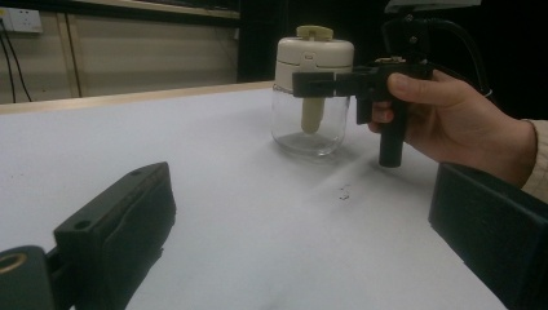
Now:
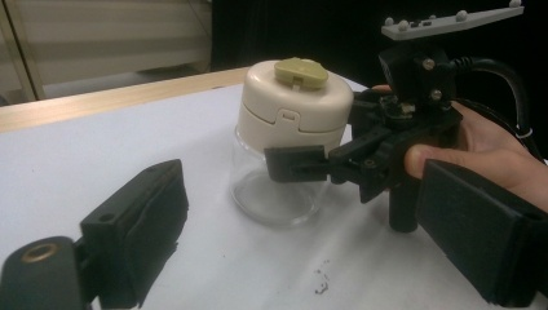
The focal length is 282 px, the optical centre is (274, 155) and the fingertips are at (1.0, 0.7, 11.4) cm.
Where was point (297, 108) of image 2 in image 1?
[314, 50]
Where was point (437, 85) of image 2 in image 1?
[414, 34]
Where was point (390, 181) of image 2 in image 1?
[378, 94]
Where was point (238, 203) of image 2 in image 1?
[278, 146]
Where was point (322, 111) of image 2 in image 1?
[331, 51]
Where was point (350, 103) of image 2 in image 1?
[351, 50]
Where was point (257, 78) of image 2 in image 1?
[288, 39]
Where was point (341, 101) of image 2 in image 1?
[346, 46]
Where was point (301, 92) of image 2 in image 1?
[316, 41]
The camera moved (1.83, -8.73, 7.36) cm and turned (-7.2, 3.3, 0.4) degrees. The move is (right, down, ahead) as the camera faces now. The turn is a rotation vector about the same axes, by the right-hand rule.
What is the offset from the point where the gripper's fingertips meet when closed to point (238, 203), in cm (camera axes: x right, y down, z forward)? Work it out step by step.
Same point in image 1: (278, 146)
Lens distortion: small
Corrected for the turn = (278, 146) rotated by (7.2, -3.3, -0.4) degrees = (261, 110)
Parallax in y = 110 - 203 = -93 px
Pixels from centre = 110 - 155 = -45 px
Depth = (focal length · move down - pixels from centre · move ahead) / parallax = (282 · (-8.73) - (-45) · 7.36) / (-93) = (-2461.86 - (-331.2)) / (-93) = -2130.66 / (-93) = 22.9 cm
Right of the camera = (x - centre x) · depth / focal length = (238 - 274) · 22.9 / 282 = -2.9 cm
Down from the camera = (y - centre y) · depth / focal length = (203 - 155) · 22.9 / 282 = 3.9 cm
Offset = (right, down, depth) - fingertips = (-2.9, 3.9, 22.9) - (1.0, 0.7, 11.4) = (-3.9, 3.2, 11.5) cm
Between the fingers? no
